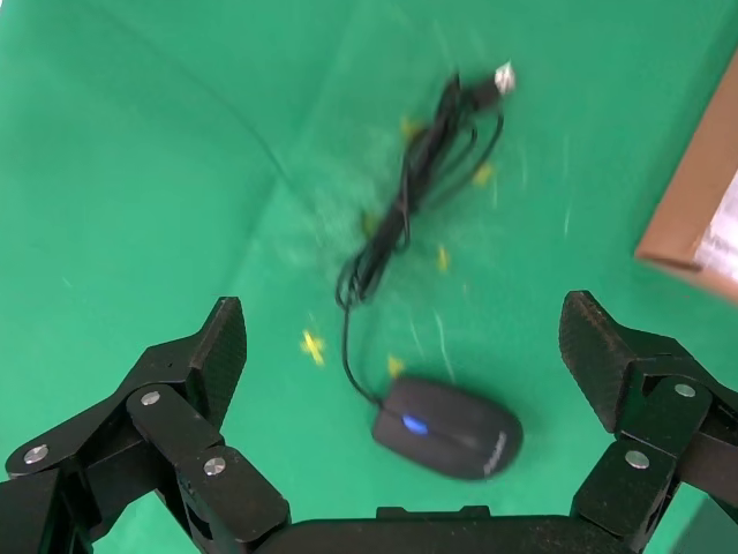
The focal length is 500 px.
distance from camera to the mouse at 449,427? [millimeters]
Somewhere near 325 mm.
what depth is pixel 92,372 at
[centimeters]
It's about 28.0 cm away.
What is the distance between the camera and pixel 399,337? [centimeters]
It's 32.2 cm away.
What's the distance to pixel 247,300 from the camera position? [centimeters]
It's about 29.1 cm away.
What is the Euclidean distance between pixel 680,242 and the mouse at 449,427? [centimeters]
roughly 19.4 cm
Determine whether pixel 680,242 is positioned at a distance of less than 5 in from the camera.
no
